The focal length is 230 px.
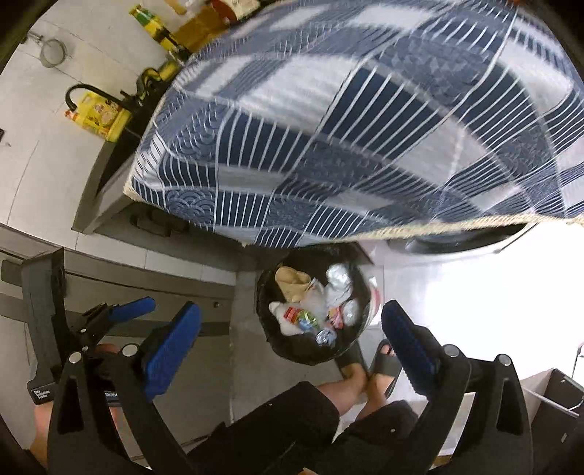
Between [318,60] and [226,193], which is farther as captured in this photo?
[226,193]

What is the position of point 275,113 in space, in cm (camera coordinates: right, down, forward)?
(-1.0, -9.6, 14.6)

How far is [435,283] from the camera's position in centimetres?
75.5

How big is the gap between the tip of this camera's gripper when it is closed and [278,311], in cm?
38.5

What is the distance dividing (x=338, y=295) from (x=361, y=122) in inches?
15.65

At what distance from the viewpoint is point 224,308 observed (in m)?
1.117

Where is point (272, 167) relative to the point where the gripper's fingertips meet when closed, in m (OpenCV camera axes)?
(-0.018, -0.110, 0.083)

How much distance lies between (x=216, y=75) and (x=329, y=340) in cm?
51.5

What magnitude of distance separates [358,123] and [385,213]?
0.197m

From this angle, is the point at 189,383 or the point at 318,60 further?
the point at 189,383

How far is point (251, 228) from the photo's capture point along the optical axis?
351mm

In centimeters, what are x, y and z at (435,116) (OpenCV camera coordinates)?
(10.6, -9.1, 11.8)

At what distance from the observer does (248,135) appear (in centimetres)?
16.8

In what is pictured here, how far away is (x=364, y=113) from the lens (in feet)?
0.433

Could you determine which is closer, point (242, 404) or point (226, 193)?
point (226, 193)

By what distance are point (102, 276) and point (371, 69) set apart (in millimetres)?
875

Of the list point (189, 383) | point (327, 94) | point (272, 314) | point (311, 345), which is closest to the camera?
point (327, 94)

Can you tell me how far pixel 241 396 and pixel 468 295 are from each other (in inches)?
48.64

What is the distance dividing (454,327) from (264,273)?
785mm

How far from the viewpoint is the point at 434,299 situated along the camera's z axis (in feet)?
2.441

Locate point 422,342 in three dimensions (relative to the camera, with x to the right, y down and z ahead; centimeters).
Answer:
(5.7, 4.2, 7.7)

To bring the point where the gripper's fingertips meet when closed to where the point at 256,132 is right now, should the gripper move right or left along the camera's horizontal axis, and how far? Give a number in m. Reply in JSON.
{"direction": "left", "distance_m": 0.028}

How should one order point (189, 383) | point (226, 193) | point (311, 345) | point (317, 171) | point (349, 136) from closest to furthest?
point (349, 136), point (317, 171), point (226, 193), point (311, 345), point (189, 383)

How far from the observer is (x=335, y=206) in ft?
1.053

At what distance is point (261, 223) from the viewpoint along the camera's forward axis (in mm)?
347

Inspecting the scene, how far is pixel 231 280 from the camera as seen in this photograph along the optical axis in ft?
3.858

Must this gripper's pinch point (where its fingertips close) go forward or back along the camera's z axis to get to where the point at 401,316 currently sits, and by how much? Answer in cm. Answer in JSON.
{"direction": "back", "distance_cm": 3.4}
